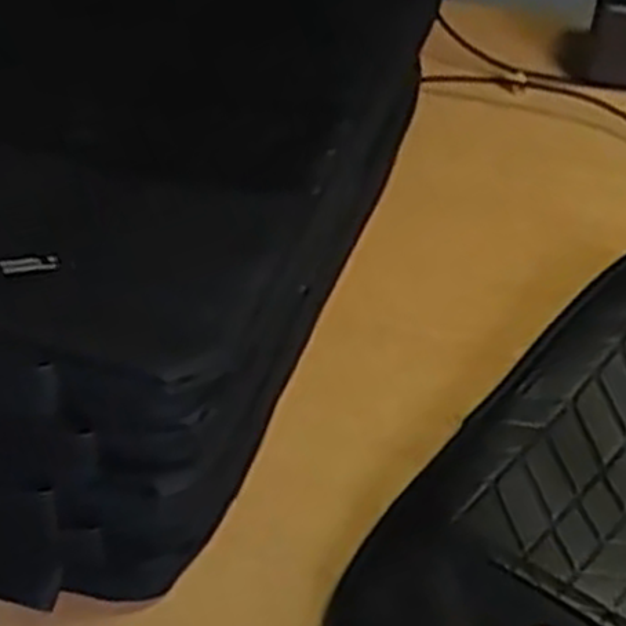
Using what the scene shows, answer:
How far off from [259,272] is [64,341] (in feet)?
0.261

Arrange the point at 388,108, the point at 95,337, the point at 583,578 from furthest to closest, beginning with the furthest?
1. the point at 388,108
2. the point at 583,578
3. the point at 95,337

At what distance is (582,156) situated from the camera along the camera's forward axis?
0.663m

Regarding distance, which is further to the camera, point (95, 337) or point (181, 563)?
point (181, 563)

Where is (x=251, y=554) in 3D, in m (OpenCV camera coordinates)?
(-0.025, 0.100, 0.444)

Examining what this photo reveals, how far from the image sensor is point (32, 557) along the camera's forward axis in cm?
40.3

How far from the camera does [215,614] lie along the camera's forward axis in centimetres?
42.2

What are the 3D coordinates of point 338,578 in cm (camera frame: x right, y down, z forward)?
(1.0, 10.7, 43.3)

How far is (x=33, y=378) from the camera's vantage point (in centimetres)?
36.5

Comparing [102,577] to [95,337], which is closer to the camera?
[95,337]

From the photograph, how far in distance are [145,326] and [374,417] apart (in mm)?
153

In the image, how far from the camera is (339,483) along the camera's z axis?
1.558 feet

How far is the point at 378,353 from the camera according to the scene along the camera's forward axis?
0.529 metres

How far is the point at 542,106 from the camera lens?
697mm

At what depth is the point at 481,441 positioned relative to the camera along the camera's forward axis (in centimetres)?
46.8

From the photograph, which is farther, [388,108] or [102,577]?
[388,108]

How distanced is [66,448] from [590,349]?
0.815 ft

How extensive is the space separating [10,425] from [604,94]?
472mm

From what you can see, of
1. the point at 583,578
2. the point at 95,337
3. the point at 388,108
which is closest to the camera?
the point at 95,337

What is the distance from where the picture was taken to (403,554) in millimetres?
428

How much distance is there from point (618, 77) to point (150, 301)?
433 mm

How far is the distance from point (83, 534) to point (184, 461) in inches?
1.92

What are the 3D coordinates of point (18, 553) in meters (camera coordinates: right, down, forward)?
(-0.113, 0.092, 0.404)
